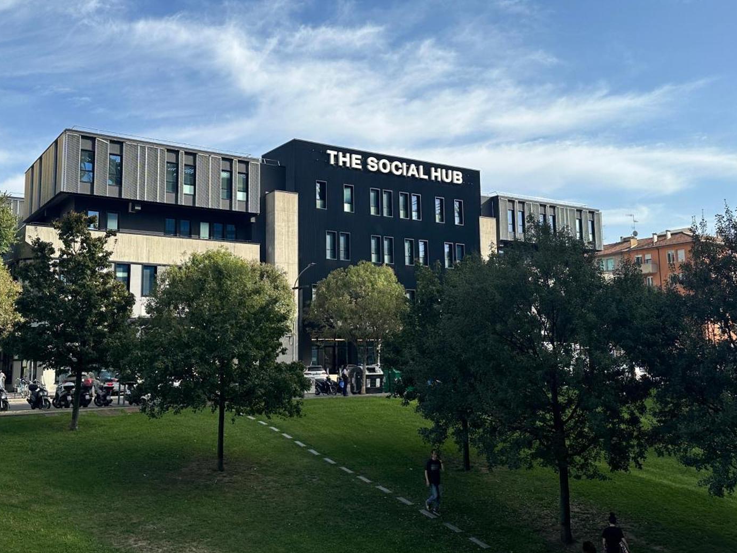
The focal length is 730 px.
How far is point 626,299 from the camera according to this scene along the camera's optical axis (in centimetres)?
1855

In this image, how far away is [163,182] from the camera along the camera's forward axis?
5695 centimetres

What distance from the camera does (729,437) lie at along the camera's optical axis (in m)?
17.1

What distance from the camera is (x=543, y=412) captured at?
19309mm

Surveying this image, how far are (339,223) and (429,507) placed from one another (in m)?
45.6

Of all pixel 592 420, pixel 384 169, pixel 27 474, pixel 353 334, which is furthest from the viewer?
pixel 384 169

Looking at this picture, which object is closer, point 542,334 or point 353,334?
point 542,334

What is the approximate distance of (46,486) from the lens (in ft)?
67.6

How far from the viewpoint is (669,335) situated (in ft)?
61.6

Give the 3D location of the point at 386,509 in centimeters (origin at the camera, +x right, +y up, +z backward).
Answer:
(47, -658, -2088)

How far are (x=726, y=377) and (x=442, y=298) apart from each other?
8826mm

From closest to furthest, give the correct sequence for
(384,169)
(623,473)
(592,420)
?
1. (592,420)
2. (623,473)
3. (384,169)

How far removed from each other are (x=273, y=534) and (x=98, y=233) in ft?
124

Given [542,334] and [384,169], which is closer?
[542,334]

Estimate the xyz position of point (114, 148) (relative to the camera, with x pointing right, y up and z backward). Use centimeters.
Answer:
(-1979, 993, -5508)

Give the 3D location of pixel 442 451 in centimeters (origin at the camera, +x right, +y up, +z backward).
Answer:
(281, -673, -2850)

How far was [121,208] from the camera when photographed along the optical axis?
5677 cm

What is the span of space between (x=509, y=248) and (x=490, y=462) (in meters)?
6.03

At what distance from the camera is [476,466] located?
26708 mm

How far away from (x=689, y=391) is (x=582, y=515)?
5.97 metres

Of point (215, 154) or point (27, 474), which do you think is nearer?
point (27, 474)

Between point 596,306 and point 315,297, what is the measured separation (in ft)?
130

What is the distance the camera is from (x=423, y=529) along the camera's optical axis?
64.4 ft
